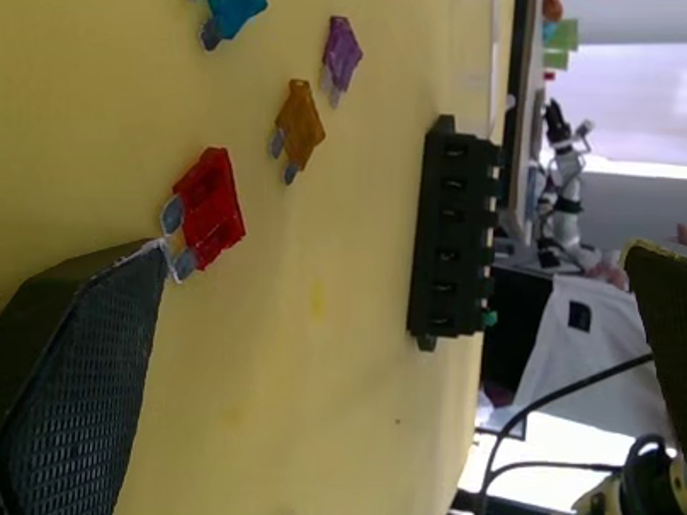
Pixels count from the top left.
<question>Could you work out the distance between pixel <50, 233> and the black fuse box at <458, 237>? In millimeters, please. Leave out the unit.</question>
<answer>237</answer>
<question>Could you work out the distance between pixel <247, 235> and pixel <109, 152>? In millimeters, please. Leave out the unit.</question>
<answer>49</answer>
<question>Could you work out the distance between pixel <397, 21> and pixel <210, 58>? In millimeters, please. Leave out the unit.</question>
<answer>136</answer>
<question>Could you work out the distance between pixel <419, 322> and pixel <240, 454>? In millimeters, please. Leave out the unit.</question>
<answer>168</answer>
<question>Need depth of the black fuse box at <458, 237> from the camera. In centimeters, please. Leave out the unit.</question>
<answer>30.3</answer>
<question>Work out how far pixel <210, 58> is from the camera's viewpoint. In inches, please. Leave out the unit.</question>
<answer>4.6</answer>
